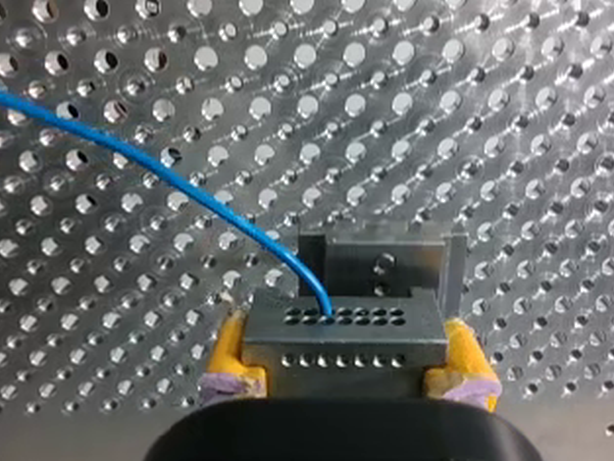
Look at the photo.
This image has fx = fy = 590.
Question: Which one is farther, camera-wise: the grey connector near (342, 326) or the grey holder near (381, 259)?
Answer: The grey holder is further.

Question: Can you tell me which is farther away, the surface at (77, 358) or the surface at (389, 344)?
Answer: I think the surface at (77, 358).

Question: Please determine whether the surface at (489, 57) is closer to the camera than the surface at (87, 244). Write 1 for yes and 0 for no.
Answer: 1

Question: Report the depth value at the surface at (536, 269).
Answer: The surface at (536, 269) sits about 27.5 cm away.

Question: What's the depth to the surface at (332, 93)?
Answer: It's roughly 24.7 cm from the lens.

Question: Tell me how far into the scene the surface at (118, 265) sits, measured from the camera.
Answer: Roughly 28.2 cm from the viewpoint.

